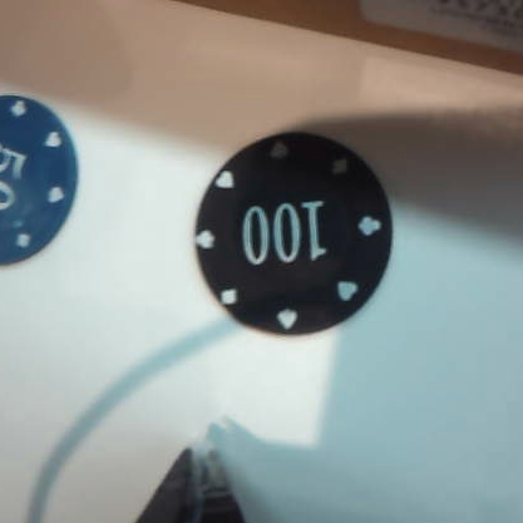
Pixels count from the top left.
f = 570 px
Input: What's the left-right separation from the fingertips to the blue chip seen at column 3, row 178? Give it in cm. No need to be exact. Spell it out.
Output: left five centimetres
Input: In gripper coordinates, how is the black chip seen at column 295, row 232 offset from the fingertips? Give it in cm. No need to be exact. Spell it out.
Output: right two centimetres, up two centimetres and forward three centimetres
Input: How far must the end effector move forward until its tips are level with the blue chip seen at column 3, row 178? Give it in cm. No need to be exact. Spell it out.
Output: five centimetres
